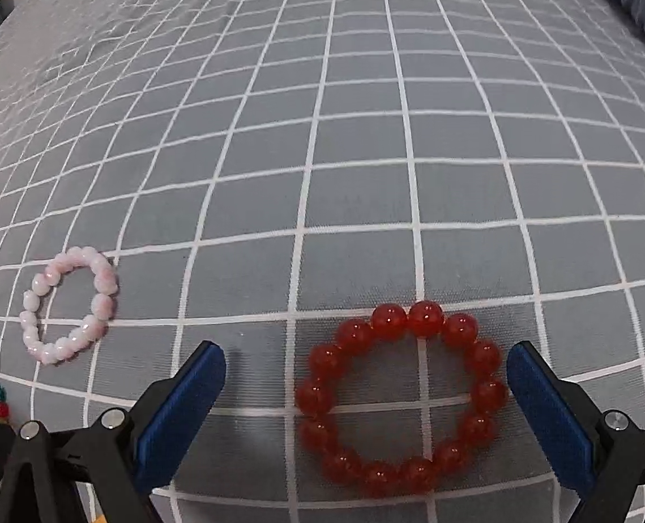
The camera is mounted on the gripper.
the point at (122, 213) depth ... 172 mm
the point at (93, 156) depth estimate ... 204 mm
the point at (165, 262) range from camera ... 154 mm
